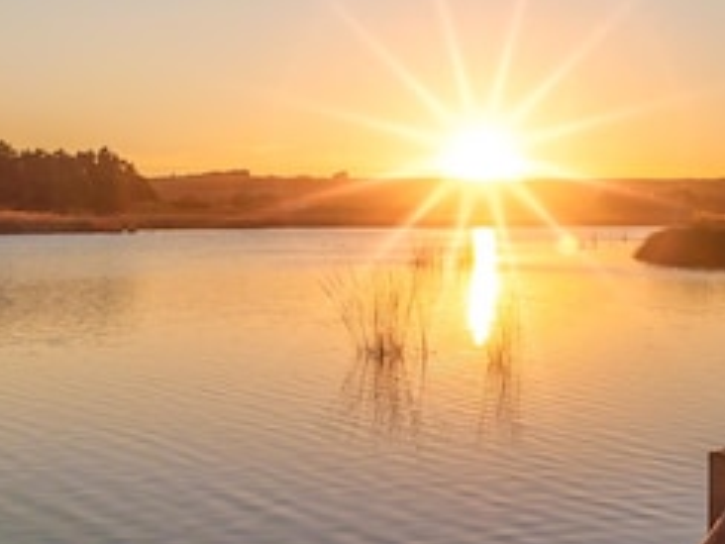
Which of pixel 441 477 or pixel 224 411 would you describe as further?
pixel 224 411

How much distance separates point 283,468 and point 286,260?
39.8m

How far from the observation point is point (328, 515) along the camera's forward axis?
12890 mm

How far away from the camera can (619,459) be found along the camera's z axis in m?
14.9

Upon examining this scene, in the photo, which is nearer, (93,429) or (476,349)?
(93,429)

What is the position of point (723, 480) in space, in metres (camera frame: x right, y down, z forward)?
(1.01, 0.59, 3.83)

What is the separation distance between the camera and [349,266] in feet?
161

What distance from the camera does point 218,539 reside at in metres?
12.1

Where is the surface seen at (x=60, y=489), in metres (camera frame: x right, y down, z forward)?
(-2.96, 2.14, 14.32)

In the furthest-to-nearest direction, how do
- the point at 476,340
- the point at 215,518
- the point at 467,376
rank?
the point at 476,340
the point at 467,376
the point at 215,518

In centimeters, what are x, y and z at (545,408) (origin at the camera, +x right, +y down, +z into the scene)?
(244, 183, 1835)

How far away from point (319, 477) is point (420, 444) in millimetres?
2060

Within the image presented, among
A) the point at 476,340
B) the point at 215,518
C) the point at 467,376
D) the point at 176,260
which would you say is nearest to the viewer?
the point at 215,518

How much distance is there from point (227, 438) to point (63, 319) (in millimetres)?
14368

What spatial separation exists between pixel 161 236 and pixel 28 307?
148 ft

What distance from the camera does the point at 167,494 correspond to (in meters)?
13.8

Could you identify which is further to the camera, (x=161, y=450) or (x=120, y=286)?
(x=120, y=286)

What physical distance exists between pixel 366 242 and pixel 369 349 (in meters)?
50.4

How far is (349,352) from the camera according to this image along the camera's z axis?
24882mm

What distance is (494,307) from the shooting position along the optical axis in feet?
108

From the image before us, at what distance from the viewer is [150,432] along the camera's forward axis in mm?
17383

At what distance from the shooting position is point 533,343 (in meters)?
25.4

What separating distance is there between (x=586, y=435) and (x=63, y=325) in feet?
51.1
